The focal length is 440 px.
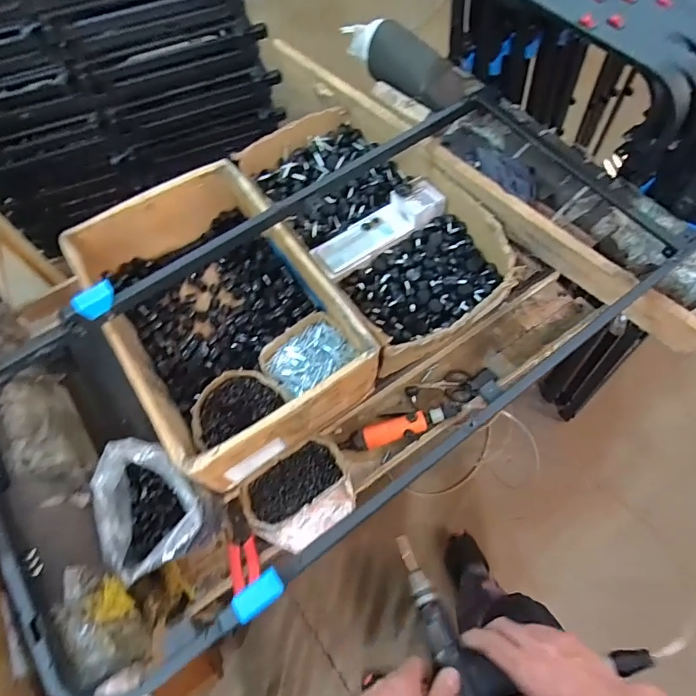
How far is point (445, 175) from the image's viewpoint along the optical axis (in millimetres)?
916

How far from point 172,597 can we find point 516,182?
0.95 meters

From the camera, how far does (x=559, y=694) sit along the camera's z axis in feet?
1.39

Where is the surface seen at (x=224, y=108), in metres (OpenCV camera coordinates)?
(-0.409, -0.791, 1.468)

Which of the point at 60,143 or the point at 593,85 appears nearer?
the point at 60,143

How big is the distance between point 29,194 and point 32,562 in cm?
149.0

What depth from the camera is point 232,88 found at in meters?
1.43

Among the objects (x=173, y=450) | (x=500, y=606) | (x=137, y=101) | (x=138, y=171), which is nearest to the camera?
(x=173, y=450)

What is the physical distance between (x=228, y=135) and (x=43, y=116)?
0.53m

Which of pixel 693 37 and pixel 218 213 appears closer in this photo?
pixel 693 37

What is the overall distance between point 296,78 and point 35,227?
1084mm

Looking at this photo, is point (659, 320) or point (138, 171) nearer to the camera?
point (659, 320)

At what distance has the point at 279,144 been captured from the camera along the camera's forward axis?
101.4 centimetres

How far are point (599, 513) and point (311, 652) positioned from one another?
3.610ft

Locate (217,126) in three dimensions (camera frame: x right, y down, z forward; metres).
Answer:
(-0.439, -0.748, 1.497)

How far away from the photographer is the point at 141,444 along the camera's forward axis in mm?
677

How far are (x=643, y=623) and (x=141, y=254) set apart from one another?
189.1 centimetres

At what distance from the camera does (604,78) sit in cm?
153.8

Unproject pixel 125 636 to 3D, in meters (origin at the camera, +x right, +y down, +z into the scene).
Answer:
(-0.281, 0.364, 0.560)

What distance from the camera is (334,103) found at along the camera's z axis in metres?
1.04

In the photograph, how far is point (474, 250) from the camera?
914mm

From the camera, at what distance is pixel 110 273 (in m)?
0.91

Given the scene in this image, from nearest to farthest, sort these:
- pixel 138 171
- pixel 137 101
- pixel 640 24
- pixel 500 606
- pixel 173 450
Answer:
pixel 173 450, pixel 640 24, pixel 500 606, pixel 137 101, pixel 138 171
